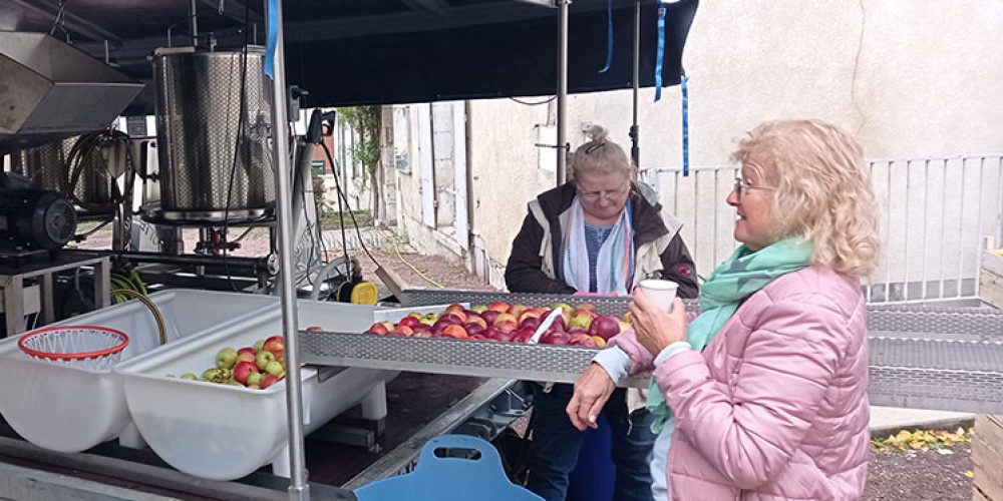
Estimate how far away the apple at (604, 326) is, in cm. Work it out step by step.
Edges: (589, 328), (620, 328)
Real size ≈ 9.4 cm
Size in the image = 620 − 589 = 31 px
Focal length ≈ 830 px
Depth = focal length × real size ÷ size in the image = 830 × 9.4 ÷ 31 = 251.7 cm
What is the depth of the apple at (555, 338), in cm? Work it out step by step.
Edges: (541, 337), (570, 339)
Real size ≈ 8.1 cm
Size in the image = √((570 − 541)² + (339 − 337)²) = 29 px
Depth = focal length × real size ÷ size in the image = 830 × 8.1 ÷ 29 = 231.8 cm
